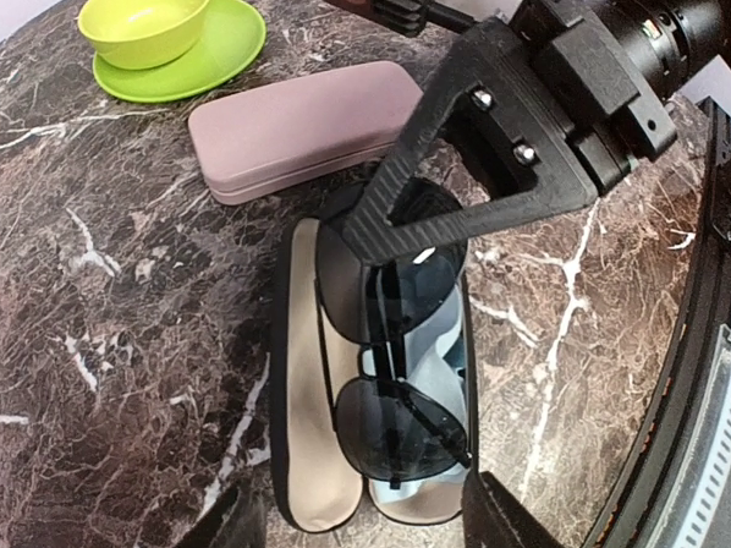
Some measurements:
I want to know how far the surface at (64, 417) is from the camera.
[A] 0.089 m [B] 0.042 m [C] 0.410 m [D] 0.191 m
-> D
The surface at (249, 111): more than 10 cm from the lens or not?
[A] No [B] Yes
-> B
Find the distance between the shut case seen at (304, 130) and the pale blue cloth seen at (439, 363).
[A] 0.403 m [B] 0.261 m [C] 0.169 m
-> C
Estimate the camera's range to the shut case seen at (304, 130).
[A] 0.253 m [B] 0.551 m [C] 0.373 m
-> A
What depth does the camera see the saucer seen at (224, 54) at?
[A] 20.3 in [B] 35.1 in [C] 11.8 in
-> C
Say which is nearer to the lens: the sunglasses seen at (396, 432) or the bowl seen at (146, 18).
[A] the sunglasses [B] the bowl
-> A
